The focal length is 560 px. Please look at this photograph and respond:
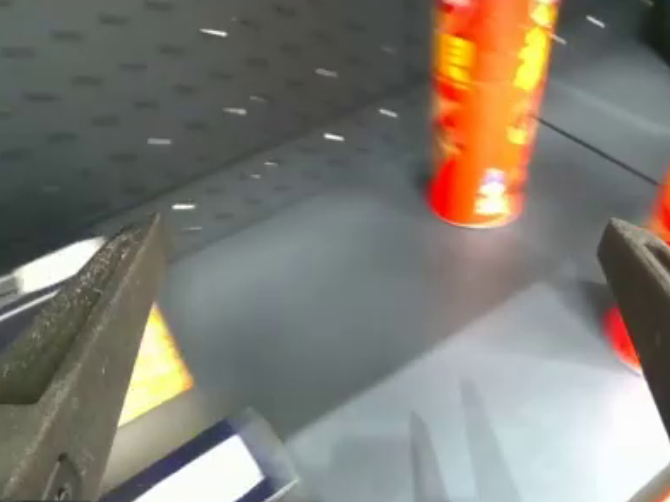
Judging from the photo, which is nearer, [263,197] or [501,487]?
[501,487]

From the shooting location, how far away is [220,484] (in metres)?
0.174

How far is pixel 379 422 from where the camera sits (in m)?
0.299

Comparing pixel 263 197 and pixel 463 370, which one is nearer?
pixel 463 370

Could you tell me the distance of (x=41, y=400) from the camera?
0.078m

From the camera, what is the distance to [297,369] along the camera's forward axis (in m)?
0.326

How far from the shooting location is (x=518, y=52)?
31.2 cm

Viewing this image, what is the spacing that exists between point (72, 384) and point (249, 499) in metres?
0.107

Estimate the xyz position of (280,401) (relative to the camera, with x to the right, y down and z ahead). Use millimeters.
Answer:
(-30, 83, 312)

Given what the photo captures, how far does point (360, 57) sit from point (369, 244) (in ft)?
0.418

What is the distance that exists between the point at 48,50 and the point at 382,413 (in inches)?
9.80

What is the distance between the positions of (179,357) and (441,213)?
0.200 meters

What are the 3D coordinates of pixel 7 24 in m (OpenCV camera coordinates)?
(-0.152, -0.105, 0.270)

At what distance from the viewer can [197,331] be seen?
1.147 ft

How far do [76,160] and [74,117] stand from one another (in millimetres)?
25

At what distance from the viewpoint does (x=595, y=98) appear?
0.497 metres

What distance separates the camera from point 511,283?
14.17 inches

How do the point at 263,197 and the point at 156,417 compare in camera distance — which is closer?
the point at 156,417

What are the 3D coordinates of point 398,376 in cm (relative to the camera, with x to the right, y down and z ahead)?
(3.5, 7.0, 31.9)

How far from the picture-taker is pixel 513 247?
1.254 feet

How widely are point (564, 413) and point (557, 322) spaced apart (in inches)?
2.38
